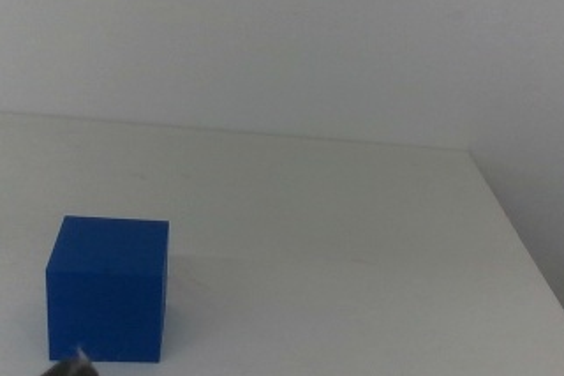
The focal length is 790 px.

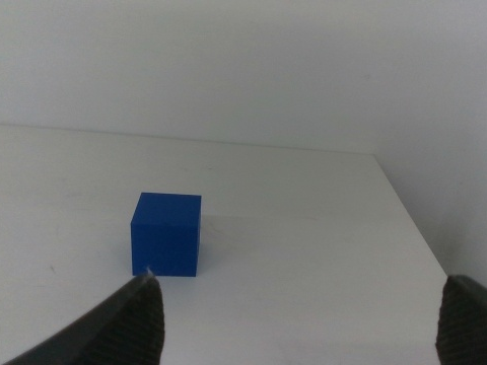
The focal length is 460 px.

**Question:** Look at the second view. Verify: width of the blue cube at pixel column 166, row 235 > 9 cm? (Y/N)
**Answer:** N

